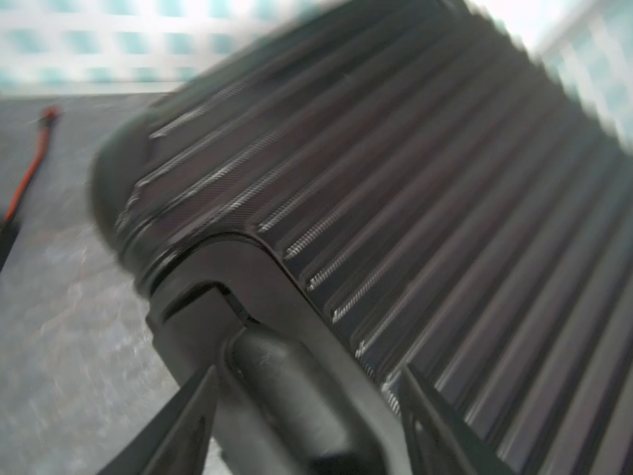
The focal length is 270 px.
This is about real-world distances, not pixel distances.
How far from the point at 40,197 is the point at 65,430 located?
9.58 inches

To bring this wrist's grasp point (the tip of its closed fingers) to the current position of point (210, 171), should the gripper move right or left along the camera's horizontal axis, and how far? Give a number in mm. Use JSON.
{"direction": "left", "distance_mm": 56}

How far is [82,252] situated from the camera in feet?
0.975

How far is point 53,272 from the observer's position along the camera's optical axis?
28.5 cm

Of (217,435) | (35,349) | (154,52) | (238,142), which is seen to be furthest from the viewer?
(154,52)

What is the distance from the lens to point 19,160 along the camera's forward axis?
30.7 centimetres

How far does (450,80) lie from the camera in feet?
0.733

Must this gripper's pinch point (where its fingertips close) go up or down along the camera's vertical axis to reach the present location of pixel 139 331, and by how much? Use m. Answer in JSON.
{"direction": "down", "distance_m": 0.050}

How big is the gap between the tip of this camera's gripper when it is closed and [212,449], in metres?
0.264

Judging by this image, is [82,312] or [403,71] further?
[82,312]

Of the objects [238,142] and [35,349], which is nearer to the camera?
[238,142]

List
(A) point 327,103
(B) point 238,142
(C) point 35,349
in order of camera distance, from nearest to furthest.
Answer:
(B) point 238,142 < (A) point 327,103 < (C) point 35,349

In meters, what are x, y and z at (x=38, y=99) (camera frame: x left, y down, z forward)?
(0.372, -0.172, 0.333)

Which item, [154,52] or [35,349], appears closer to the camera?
[35,349]

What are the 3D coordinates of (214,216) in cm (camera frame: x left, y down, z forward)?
(5.7, -1.1, 14.4)

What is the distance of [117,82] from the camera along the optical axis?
1.240 feet

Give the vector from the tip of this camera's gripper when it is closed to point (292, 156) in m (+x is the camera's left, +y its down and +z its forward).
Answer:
(0.010, -0.095, 0.066)

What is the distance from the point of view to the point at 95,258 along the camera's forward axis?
0.299m

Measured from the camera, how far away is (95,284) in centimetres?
29.2

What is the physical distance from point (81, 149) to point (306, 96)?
1.106ft

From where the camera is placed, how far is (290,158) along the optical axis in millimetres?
162

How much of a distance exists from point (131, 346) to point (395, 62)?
36.6 centimetres

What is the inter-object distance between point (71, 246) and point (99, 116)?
173 mm

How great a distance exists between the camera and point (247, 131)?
0.524ft

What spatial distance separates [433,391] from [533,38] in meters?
0.755

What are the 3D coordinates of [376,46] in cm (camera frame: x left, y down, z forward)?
(-4.7, -14.1, 21.0)

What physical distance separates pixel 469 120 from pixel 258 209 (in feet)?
0.595
